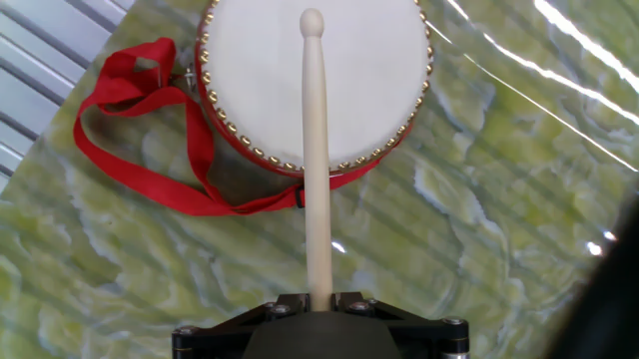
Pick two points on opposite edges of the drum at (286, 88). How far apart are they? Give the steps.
Real size ≈ 16.6 cm
Endpoints: (198, 88), (428, 88)
Size in pixels = 428 - 198 = 230 px
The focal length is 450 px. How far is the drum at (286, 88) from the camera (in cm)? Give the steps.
Distance from the camera = focal length · real size / size in pixels = 450 · 16.6 / 230 = 32.5 cm
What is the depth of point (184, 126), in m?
0.412
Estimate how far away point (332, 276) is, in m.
0.452
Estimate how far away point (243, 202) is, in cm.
42.8
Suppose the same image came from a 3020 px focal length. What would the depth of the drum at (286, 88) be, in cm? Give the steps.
Distance from the camera = focal length · real size / size in pixels = 3020 · 16.6 / 230 = 218.0 cm
